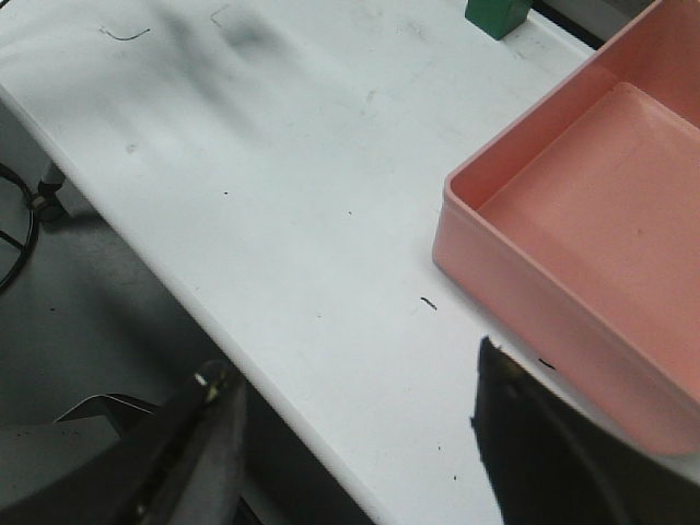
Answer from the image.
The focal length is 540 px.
How far do the fingertips need to slide left or right to match up with the pink bin at (570, 226)? Report lengths in cm. Tell me briefly. -> Looks like 18.6 centimeters to the right.
